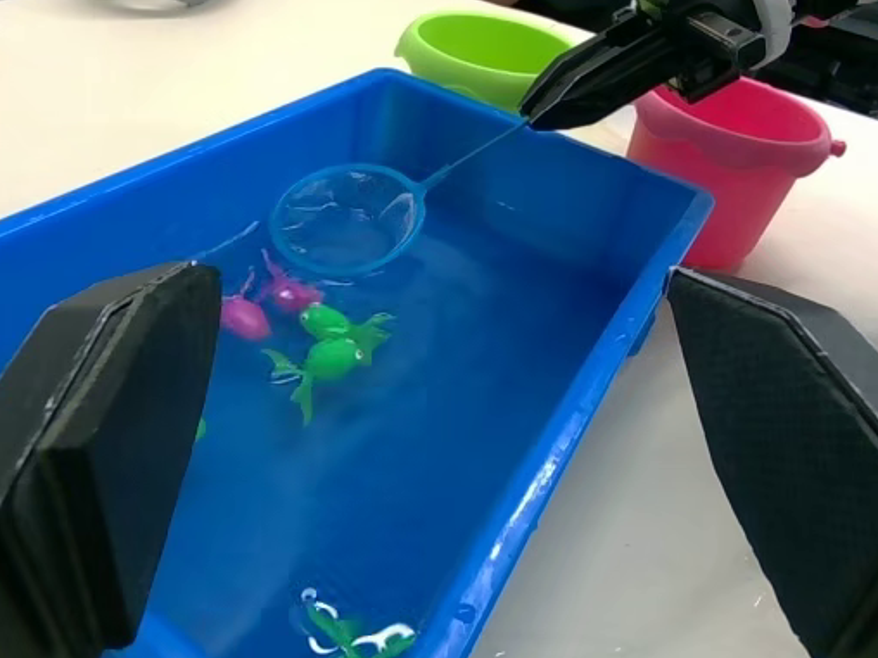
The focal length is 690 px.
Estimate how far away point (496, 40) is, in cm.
47.6
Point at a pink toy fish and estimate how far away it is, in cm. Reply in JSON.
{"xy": [291, 292], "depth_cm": 32.3}
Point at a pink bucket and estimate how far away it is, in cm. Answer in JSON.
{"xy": [744, 144], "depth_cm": 34.4}
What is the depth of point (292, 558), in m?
0.226
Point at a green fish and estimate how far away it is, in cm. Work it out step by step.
Position in the image: (320, 318)
Endpoints: (311, 305), (383, 342)
Apparent size = sqrt((383 - 311)^2 + (342 - 305)^2) = 81 px
Actual size: about 3.7 cm
Depth = focal length * actual size / apparent size = 690 * 3.7 / 81 = 31.5 cm
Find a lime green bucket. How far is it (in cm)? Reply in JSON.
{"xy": [458, 63], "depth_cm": 39.6}
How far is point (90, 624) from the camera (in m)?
0.065
